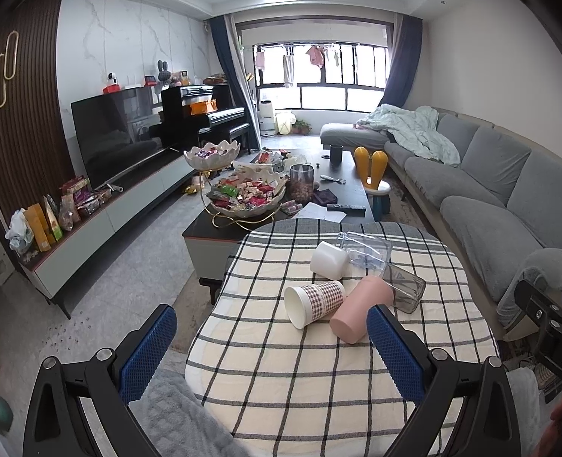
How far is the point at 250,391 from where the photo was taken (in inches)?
10.75

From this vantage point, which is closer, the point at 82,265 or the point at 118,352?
the point at 118,352

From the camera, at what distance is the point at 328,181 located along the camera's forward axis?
114.7cm

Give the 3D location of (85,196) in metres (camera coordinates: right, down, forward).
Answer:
(-1.325, -0.242, 1.140)

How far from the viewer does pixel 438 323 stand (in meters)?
0.340

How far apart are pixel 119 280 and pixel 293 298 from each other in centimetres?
128.9

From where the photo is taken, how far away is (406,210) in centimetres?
168.7

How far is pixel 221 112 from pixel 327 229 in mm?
2392

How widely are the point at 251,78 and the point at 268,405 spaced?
4.620 metres

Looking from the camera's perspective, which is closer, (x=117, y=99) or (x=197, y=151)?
(x=197, y=151)

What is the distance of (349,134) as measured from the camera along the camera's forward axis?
7.775ft

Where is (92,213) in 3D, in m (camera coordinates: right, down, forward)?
(-1.174, -0.114, 1.081)

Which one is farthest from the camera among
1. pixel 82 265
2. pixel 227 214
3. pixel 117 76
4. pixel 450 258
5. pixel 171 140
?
pixel 171 140

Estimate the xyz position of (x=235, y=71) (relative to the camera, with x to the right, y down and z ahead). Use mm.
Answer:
(-646, -2346, 2806)

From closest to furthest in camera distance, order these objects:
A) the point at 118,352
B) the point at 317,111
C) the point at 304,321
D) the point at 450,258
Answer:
the point at 118,352 → the point at 304,321 → the point at 450,258 → the point at 317,111

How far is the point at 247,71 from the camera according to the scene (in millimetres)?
3583

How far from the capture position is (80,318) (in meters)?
0.862

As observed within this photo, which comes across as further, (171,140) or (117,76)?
(171,140)

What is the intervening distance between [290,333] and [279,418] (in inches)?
5.92

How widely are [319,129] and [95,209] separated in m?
4.411

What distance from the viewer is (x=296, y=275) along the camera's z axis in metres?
0.476

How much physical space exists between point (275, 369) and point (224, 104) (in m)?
3.658

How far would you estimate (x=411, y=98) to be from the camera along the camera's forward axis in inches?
101.68
